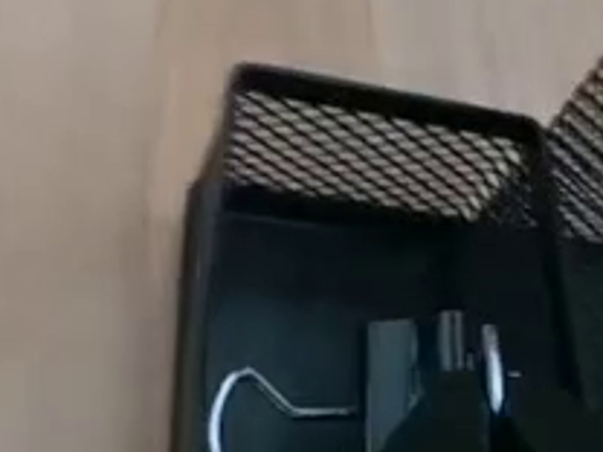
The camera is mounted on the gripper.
> Where along the depth axis is the spot at pixel (x=488, y=256), counting from the camera? No need to be exact. Use a full sentence.
In this image, the depth of the spot at pixel (x=488, y=256) is roughly 0.16 meters.
> How far from the camera would you say the spot at pixel (x=433, y=244) is? No need to be exact. Use a full sentence.
The spot at pixel (x=433, y=244) is at a depth of 0.17 meters.
> Tell me the distance between the spot at pixel (x=433, y=111) and the spot at pixel (x=360, y=302). No need to be exact. Use a full sentence.
The distance of the spot at pixel (x=433, y=111) from the spot at pixel (x=360, y=302) is about 0.04 meters.
> Checking: how far is the spot at pixel (x=433, y=244) from the spot at pixel (x=21, y=331)? No need to be exact. Reply in plain English.
Straight-line distance, the spot at pixel (x=433, y=244) to the spot at pixel (x=21, y=331): 0.07 meters.
> For the log: distance between the spot at pixel (x=323, y=143) and the spot at pixel (x=488, y=256)? No need to be exact. Use a full sentence.
The spot at pixel (x=488, y=256) lies at a distance from the spot at pixel (x=323, y=143) of about 0.04 meters.
